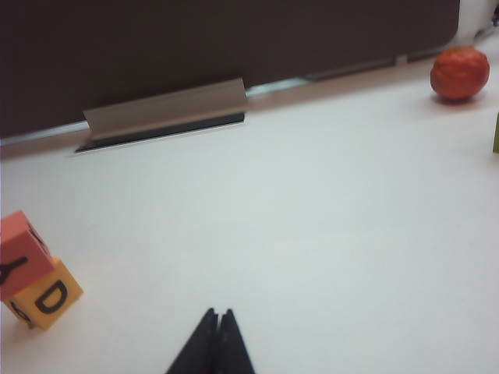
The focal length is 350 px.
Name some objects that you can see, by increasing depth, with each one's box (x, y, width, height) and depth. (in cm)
- orange letter block: [0, 211, 55, 90]; 32.3 cm
- orange letter block: [4, 257, 79, 73]; 34.1 cm
- black monitor: [0, 0, 459, 137]; 75.9 cm

